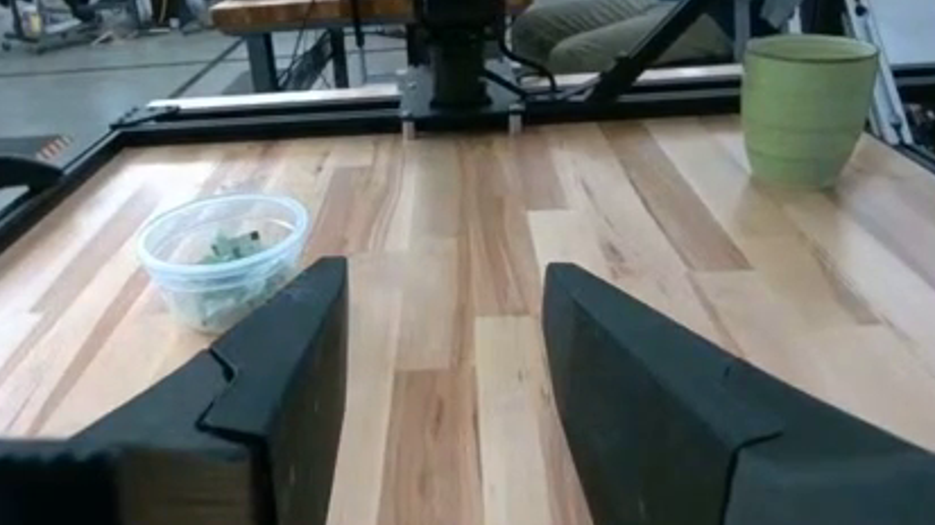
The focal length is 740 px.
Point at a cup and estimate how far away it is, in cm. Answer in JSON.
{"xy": [809, 73], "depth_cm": 51.3}
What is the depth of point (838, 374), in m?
0.35
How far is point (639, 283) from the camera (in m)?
0.44
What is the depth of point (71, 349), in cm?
43.0
